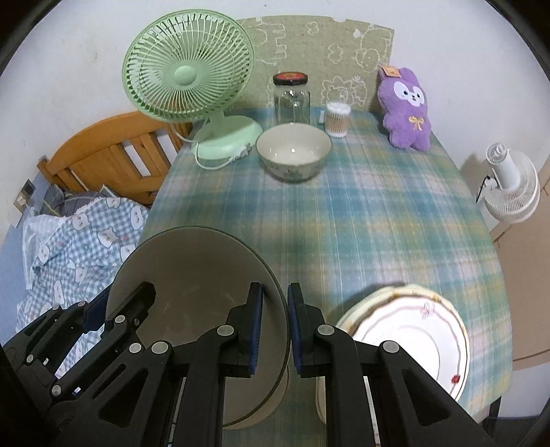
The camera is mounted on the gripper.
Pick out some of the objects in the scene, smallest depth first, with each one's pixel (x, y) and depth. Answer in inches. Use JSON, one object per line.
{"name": "white plate", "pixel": [425, 324], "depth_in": 7.4}
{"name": "blue checkered cloth", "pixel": [378, 214], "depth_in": 12.5}
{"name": "purple plush toy", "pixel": [403, 102], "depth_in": 13.4}
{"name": "glass jar", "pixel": [291, 93], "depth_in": 13.7}
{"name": "white ceramic bowl", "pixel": [292, 151], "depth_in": 14.3}
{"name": "cotton swab container", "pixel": [337, 114], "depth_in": 15.0}

